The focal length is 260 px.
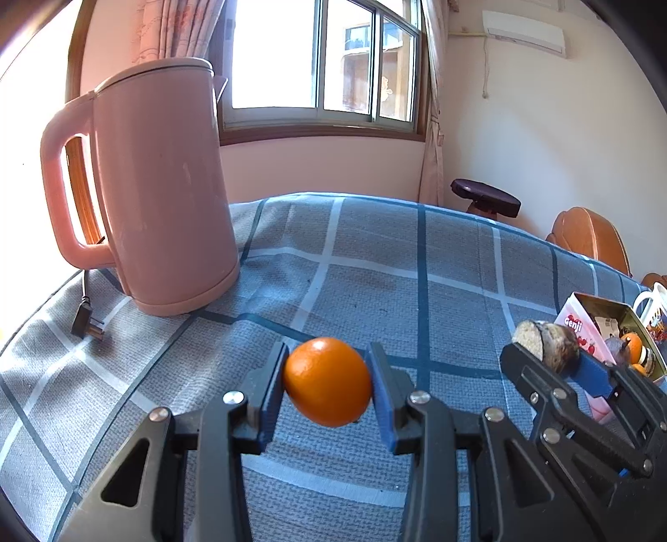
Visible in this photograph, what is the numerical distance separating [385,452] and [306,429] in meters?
0.051

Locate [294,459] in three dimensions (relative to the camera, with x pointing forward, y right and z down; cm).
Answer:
(12.1, -1.8, 9.9)

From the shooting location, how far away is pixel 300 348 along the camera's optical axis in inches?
4.10

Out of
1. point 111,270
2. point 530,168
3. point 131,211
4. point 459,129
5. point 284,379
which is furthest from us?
point 459,129

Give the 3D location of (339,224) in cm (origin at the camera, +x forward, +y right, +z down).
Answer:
(29.0, 1.6, -7.1)

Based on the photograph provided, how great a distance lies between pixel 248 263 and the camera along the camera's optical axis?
28.7 centimetres

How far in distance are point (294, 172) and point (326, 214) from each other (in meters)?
0.986

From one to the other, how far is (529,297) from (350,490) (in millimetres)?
293

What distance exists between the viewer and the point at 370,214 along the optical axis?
0.972ft

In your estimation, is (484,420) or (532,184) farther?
(532,184)

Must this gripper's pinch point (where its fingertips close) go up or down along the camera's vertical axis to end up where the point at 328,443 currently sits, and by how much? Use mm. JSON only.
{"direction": "down", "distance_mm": 59}

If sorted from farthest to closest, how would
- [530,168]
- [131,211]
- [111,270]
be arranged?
[530,168] > [111,270] > [131,211]

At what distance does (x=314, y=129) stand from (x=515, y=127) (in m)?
1.870

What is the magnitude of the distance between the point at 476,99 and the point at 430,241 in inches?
95.94

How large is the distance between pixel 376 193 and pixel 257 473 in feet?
5.955

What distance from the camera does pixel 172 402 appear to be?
0.461 feet

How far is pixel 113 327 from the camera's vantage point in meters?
0.191

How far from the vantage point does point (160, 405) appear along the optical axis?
0.137 meters

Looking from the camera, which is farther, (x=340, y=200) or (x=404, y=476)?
(x=340, y=200)

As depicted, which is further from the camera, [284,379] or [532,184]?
[532,184]

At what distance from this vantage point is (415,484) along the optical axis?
4.7 centimetres

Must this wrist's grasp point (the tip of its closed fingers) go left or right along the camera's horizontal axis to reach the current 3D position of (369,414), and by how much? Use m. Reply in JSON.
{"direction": "right", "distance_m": 0.028}

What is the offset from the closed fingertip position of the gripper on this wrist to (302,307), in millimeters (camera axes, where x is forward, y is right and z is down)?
(91, -21, -15)

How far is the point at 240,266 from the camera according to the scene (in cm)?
28.2

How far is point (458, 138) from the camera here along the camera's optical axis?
1.885m

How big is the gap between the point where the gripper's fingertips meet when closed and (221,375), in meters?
0.078

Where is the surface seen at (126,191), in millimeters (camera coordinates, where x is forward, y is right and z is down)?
(150, -162, -76)
